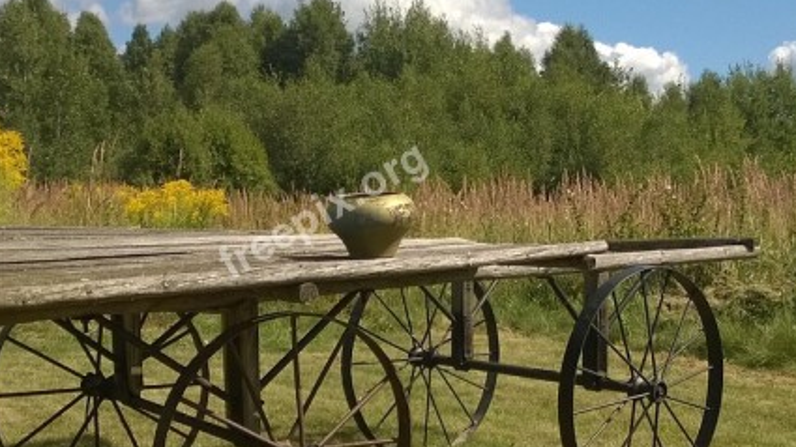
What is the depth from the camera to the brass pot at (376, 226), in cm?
420.7
